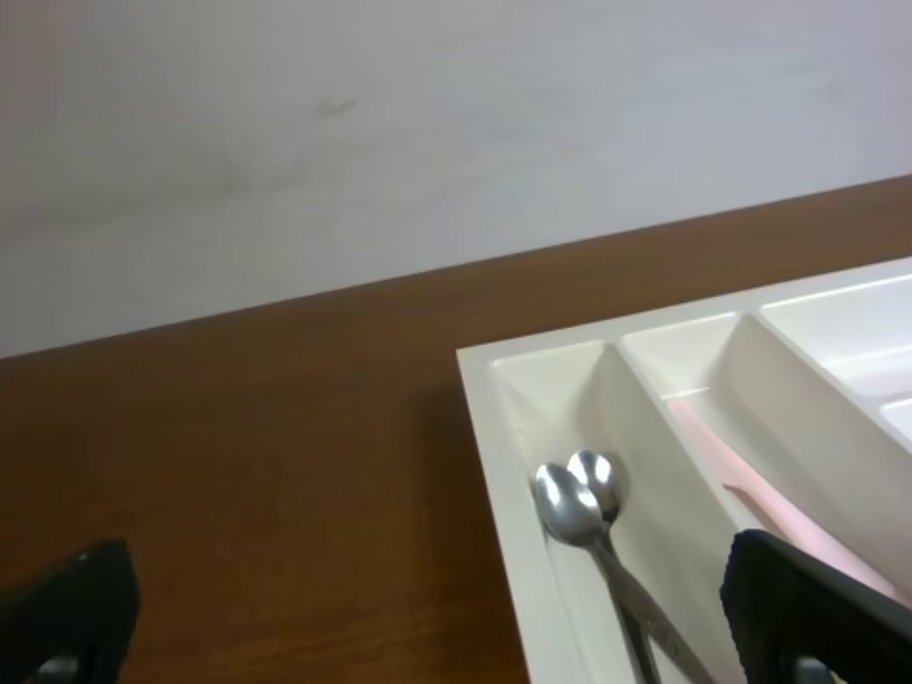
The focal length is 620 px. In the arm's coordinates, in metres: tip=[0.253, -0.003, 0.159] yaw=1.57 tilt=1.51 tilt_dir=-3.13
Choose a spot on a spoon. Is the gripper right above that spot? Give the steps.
Spoon: at (568, 504)
Going straight down, the gripper lands: below the image
Error right in the image: about 0.040 m
Error up in the image: about 0.161 m
Image right, in the arm's axes = (cos(yaw), sin(yaw)) = (cos(1.57), sin(1.57)) = (0.001, 1.000)
Image up, in the arm's axes = (-sin(yaw), cos(yaw)) = (-1.000, 0.001)
Move = error right * image right + error up * image up = 0.040 * (0.001, 1.000) + 0.161 * (-1.000, 0.001) = (-0.161, 0.040) m
New position = tip + move = (0.253, -0.003) + (-0.161, 0.040) = (0.092, 0.037) m
Length of the move = sqrt((-0.161)^2 + 0.040^2) = 0.166 m
Lined up (within 0.02 m)? 0.166 >= 0.02, so no
